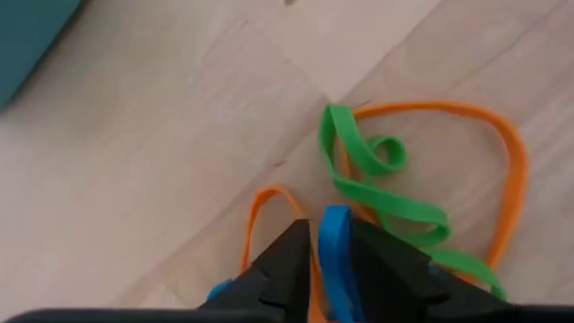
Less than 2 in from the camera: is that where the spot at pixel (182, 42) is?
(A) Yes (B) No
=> B
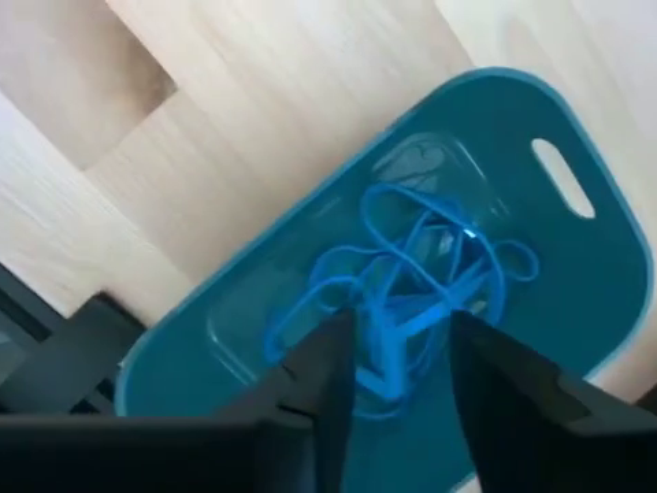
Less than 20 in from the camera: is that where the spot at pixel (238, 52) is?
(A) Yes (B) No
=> A
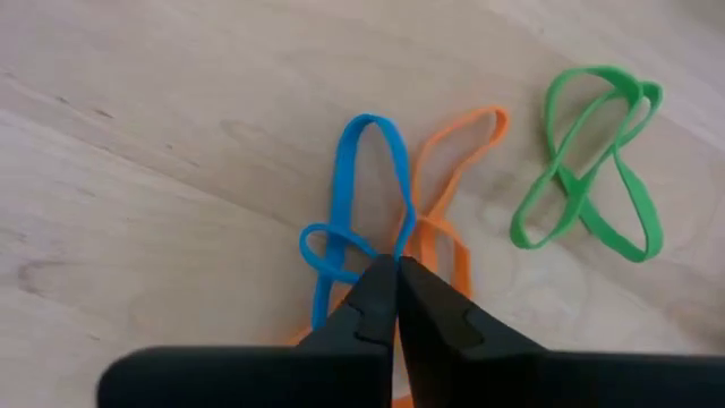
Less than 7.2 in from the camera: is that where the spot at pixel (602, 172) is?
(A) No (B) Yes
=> B
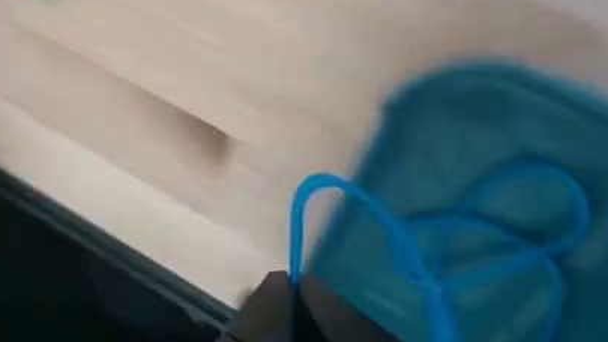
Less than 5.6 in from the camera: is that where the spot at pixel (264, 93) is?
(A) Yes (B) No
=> B
